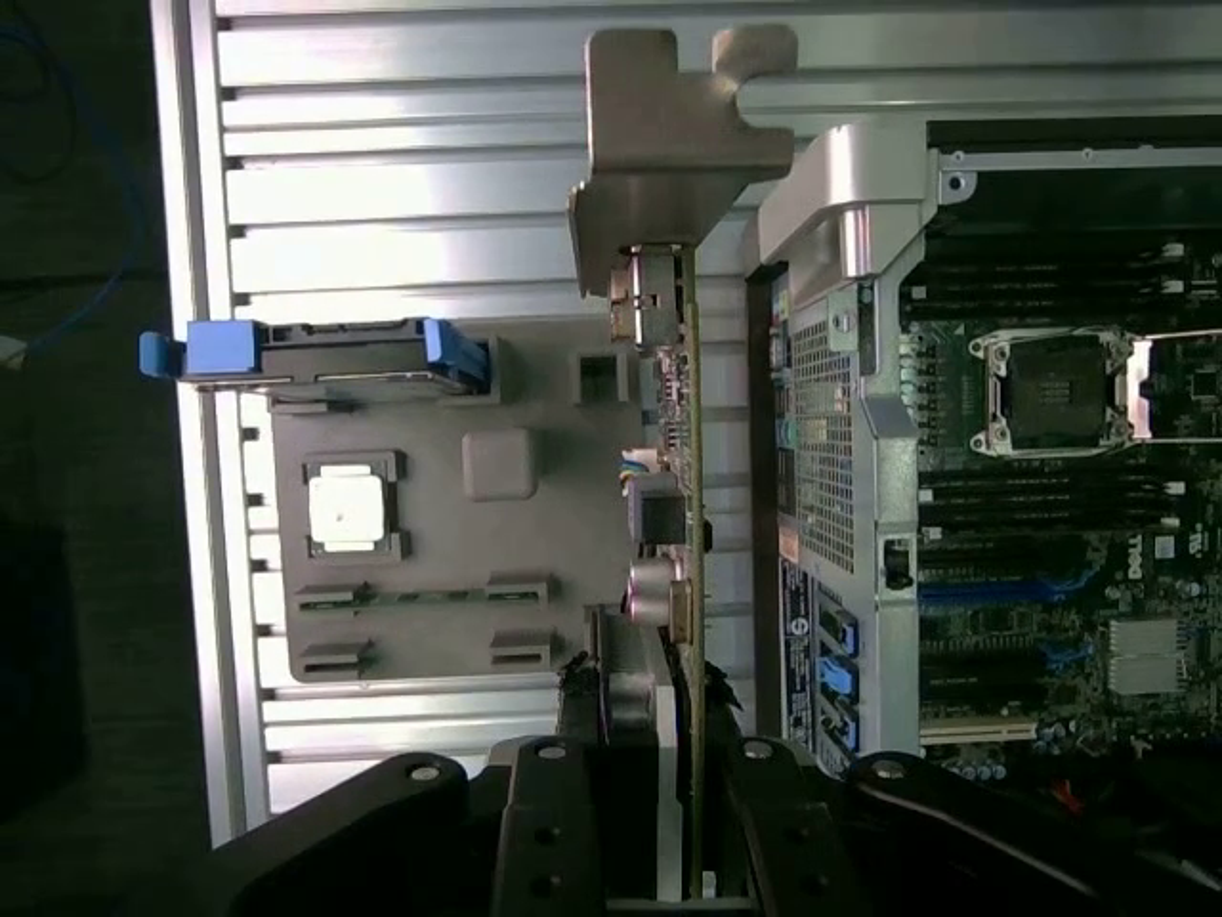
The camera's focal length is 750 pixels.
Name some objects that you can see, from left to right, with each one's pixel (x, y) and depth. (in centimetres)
1. blue cable: [92, 121]; 125.5 cm
2. open computer chassis: [990, 356]; 43.2 cm

